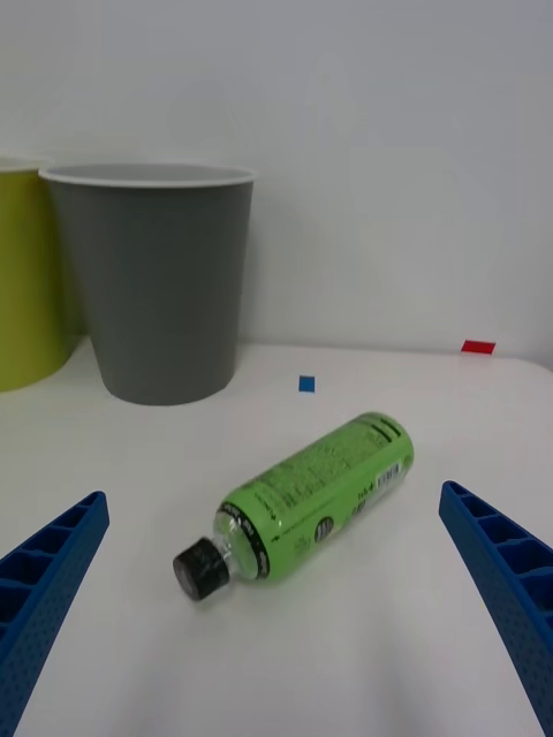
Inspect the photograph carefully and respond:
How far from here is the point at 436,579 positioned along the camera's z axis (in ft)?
1.034

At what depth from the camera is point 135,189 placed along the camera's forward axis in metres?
0.363

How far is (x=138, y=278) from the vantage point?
40.9 cm

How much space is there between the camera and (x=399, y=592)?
1.000 feet

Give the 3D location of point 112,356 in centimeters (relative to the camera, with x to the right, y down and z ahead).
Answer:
(-16.4, -1.6, 46.7)

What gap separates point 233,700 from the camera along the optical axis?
0.797 feet

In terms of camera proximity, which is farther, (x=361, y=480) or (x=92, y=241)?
(x=92, y=241)

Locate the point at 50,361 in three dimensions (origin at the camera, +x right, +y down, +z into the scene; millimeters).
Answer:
(-261, -13, 532)

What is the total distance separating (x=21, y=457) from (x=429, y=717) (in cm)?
36.9

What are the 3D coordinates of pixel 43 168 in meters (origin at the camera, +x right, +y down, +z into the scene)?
(-0.225, -0.200, 0.440)

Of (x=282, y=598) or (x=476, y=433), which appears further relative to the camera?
(x=476, y=433)

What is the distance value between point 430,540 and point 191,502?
189mm

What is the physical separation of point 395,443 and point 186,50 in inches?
18.10

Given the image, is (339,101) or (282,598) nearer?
(282,598)

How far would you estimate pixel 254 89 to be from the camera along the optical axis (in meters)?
0.494

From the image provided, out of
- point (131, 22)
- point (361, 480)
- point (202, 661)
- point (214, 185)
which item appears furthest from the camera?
point (131, 22)

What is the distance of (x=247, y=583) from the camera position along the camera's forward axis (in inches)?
12.08

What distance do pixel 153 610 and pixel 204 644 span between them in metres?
0.040

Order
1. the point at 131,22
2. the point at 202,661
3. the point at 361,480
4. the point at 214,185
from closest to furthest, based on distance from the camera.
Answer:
1. the point at 202,661
2. the point at 361,480
3. the point at 214,185
4. the point at 131,22

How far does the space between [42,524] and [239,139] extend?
1.461 ft

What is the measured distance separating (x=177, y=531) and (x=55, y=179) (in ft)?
1.004

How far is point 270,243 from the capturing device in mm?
578

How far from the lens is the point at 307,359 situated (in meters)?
0.601
